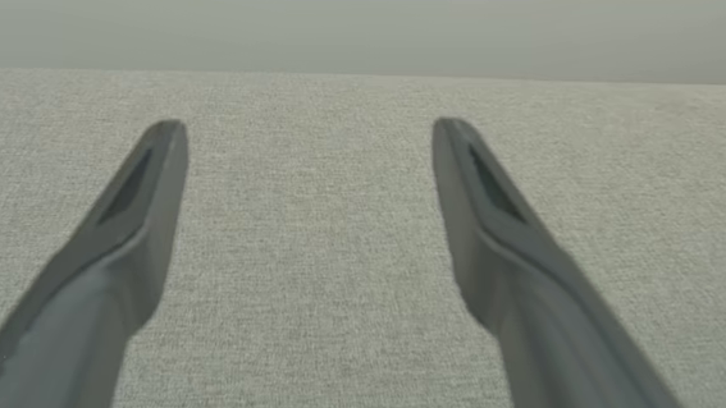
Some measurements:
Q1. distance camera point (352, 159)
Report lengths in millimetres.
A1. 362 millimetres.

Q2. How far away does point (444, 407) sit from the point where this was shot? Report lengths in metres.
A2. 0.251 metres.

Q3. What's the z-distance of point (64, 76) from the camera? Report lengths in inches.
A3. 16.3 inches.

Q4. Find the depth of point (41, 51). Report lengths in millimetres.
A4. 659 millimetres.

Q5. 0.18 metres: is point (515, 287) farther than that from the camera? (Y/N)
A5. N.

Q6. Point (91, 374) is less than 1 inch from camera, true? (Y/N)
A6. N.

